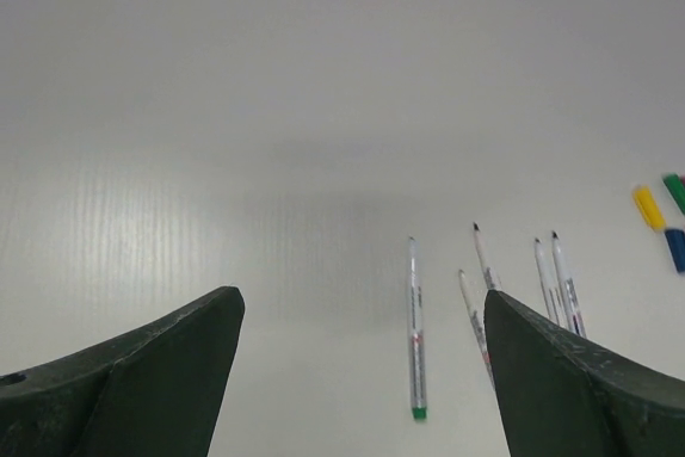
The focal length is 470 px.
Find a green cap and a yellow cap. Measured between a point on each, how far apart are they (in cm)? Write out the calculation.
Green cap: at (677, 190), depth ≈ 44.1 cm
Yellow cap: at (642, 197), depth ≈ 42.8 cm
Gap in the image plane ≈ 4.2 cm
Depth gap = 44.1 − 42.8 = 1.3 cm
Distance = √(gap in the image plane² + depth gap²) = √(4.2² + 1.3²) = 4.4 cm
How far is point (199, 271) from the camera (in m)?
0.314
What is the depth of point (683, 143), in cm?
47.0
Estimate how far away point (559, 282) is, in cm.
38.2
